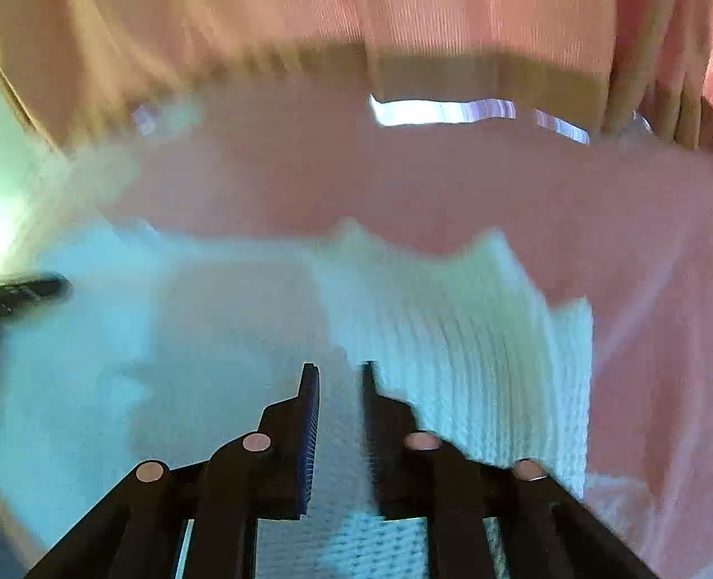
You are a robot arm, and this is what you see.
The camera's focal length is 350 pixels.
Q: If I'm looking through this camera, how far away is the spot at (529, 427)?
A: That's 5.0 inches.
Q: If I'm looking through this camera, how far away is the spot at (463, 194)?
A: That's 10.6 inches.
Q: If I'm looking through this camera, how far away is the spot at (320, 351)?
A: That's 6.7 inches.
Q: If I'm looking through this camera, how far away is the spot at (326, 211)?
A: That's 11.1 inches.
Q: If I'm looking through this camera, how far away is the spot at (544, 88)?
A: That's 11.1 inches.
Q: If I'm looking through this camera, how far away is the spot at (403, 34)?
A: That's 10.8 inches.
